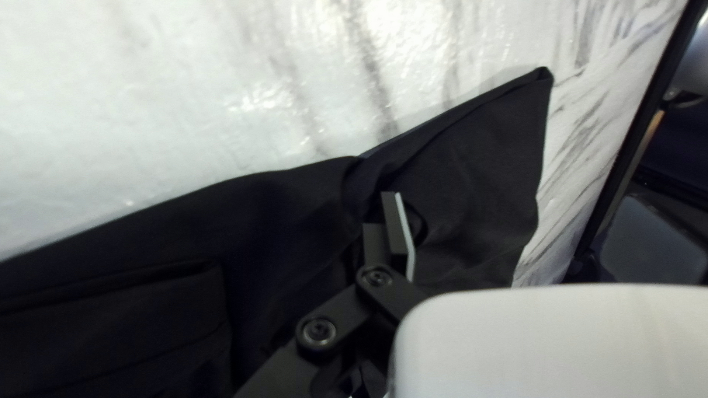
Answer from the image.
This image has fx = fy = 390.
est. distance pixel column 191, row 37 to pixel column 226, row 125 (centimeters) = 3.1
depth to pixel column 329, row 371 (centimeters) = 9.2
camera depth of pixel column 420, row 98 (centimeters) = 19.6
